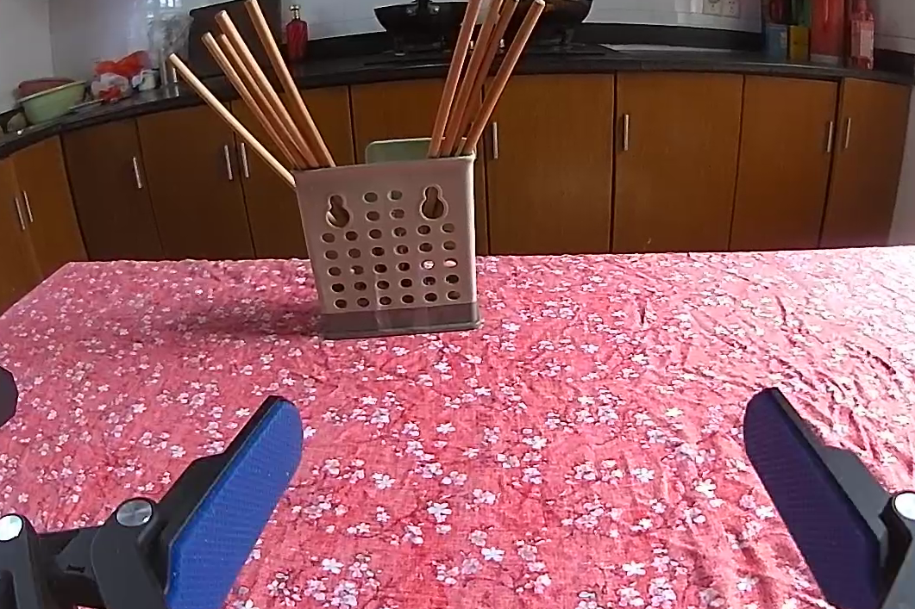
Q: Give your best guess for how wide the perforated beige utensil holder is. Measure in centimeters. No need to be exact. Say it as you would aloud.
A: Thirteen centimetres
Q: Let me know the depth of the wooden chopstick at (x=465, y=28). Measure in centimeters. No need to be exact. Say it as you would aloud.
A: Thirty centimetres
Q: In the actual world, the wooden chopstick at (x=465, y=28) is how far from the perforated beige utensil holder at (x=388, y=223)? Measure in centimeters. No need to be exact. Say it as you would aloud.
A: Fifteen centimetres
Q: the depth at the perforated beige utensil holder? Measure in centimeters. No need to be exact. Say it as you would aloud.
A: Thirty-eight centimetres
